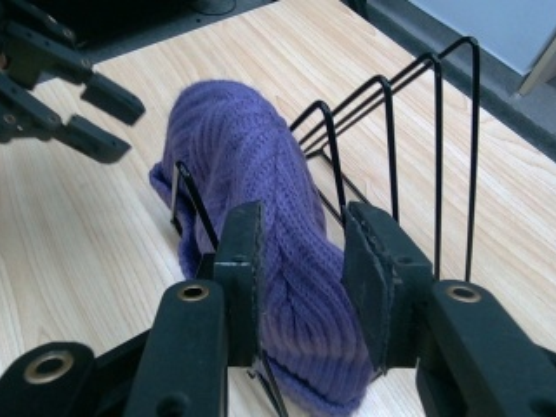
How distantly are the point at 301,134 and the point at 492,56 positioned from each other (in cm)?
122.8

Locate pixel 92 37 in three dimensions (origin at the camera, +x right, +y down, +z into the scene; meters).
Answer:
(-0.712, -0.659, 1.433)

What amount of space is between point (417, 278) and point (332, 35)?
466mm

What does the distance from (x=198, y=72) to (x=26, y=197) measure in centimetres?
22.3

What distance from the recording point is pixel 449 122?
400 millimetres

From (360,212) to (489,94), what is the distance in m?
1.43

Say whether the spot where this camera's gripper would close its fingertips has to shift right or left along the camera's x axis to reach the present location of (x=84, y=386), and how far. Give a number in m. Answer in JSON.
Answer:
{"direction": "left", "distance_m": 0.034}

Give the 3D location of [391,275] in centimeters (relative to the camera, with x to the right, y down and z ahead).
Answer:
(2.2, 1.3, 7.5)

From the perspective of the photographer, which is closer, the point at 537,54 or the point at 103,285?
the point at 103,285

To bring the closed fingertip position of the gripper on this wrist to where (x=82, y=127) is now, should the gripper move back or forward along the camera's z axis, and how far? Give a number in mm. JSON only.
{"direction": "forward", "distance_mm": 111}

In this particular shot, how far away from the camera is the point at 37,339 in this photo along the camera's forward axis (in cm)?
27.2

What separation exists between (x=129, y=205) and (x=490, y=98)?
1318 millimetres

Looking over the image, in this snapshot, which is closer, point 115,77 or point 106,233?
point 106,233

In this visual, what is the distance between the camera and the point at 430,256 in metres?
0.32

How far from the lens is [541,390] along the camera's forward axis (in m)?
0.05

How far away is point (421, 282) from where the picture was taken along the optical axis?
74 mm

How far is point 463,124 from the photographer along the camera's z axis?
15.69 inches

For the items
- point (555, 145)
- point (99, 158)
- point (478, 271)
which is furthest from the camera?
point (555, 145)

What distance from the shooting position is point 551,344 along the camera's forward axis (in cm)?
27.9

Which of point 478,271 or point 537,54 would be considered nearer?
point 478,271

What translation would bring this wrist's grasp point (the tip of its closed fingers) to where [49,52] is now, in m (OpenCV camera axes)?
(-0.150, -0.104, 0.119)

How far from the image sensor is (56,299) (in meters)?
0.29

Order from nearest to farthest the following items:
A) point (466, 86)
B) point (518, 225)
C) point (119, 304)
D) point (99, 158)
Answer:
point (99, 158), point (119, 304), point (518, 225), point (466, 86)

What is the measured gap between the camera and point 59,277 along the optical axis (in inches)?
11.74

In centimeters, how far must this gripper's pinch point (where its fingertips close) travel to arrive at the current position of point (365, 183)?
25.4

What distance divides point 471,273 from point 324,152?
0.548ft

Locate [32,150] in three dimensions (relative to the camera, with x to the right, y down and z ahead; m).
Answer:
(-0.244, -0.058, 0.369)
